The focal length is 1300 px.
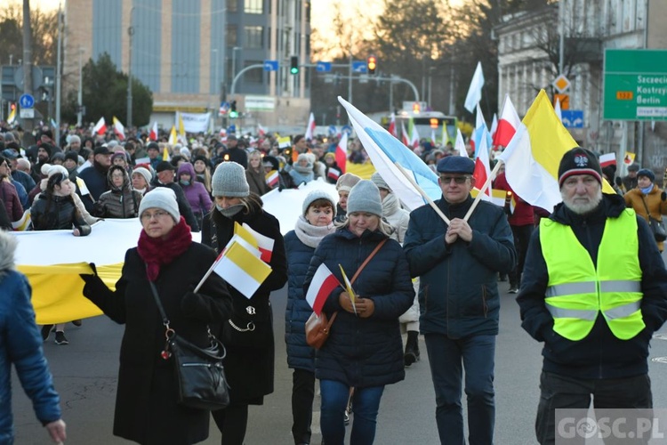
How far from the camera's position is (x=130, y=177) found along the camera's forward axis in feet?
50.4

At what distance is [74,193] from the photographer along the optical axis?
40.8ft

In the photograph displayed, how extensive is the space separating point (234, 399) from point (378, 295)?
1091mm

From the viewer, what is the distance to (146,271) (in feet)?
20.7

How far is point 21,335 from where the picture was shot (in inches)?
204

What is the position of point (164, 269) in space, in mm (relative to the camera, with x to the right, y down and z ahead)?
(-824, 227, 6316)

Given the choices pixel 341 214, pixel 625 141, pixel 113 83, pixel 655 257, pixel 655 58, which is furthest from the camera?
pixel 113 83

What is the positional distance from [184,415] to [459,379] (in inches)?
68.0

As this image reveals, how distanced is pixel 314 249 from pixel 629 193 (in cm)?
1065

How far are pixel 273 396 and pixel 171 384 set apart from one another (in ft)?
12.5

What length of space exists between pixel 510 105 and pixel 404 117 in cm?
4983

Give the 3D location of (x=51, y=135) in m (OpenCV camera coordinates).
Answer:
(-5.92, -1.82, 27.22)

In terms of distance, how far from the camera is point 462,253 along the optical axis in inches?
278

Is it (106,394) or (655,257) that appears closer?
(655,257)

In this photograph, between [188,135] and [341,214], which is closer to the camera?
[341,214]

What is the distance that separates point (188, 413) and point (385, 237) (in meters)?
1.55

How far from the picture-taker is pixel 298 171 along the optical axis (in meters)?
20.8

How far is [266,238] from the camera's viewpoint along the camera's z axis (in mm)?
7504

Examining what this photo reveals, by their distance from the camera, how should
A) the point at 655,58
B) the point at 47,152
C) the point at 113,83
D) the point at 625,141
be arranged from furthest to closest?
the point at 113,83 → the point at 625,141 → the point at 655,58 → the point at 47,152

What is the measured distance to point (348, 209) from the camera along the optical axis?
7.14 meters

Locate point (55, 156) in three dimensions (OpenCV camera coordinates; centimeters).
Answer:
(-397, -95, 1856)

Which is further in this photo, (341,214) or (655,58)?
(655,58)

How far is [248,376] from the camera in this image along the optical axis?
7.48 metres
